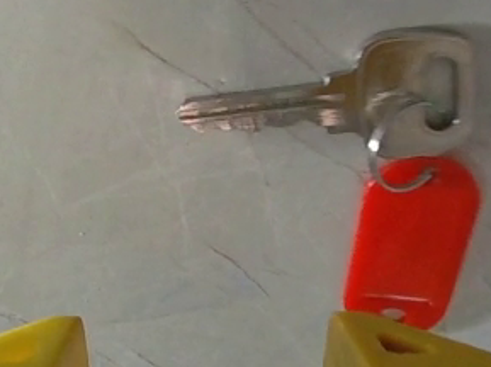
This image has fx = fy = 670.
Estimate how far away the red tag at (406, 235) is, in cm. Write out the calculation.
Physical span ≈ 2.2 cm
Opposite edges: (358, 224), (464, 250)
Span in the image = √((464 - 358)² + (250 - 224)²) = 109 px
Depth = focal length · physical span / span in the image = 670 · 2.2 / 109 = 13.5 cm
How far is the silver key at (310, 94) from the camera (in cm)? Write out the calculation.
Physical span ≈ 4.5 cm
Opposite edges: (218, 94), (471, 94)
Span in the image = 471 - 218 = 253 px
Depth = focal length · physical span / span in the image = 670 · 4.5 / 253 = 11.9 cm
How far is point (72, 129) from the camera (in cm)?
13.1
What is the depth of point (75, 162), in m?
0.14
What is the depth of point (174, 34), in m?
0.12
